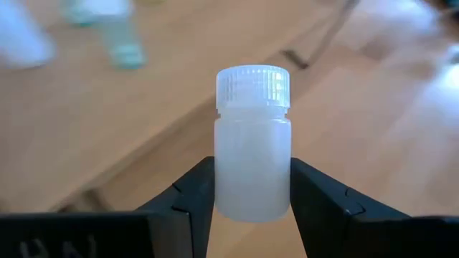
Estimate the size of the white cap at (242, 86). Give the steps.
Real size ≈ 3.0 cm
Endpoints: (216, 87), (289, 86)
Apparent size = √((289 − 216)² + (87 − 86)²) = 73 px
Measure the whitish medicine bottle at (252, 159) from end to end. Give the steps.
Real size ≈ 6.1 cm
Endpoints: (252, 65), (252, 221)
Apparent size = 221 − 65 = 156 px
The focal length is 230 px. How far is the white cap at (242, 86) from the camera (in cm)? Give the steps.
Distance from the camera = focal length × real size ÷ apparent size = 230 × 3.0 ÷ 73 = 9.5 cm
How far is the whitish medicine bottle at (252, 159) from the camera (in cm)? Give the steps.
Distance from the camera = focal length × real size ÷ apparent size = 230 × 6.1 ÷ 156 = 9.0 cm
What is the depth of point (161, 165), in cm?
32.2
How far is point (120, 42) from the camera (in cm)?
18.0
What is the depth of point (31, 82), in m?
0.19
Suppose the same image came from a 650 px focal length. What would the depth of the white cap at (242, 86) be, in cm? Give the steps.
Distance from the camera = focal length × real size ÷ apparent size = 650 × 3.0 ÷ 73 = 26.7 cm
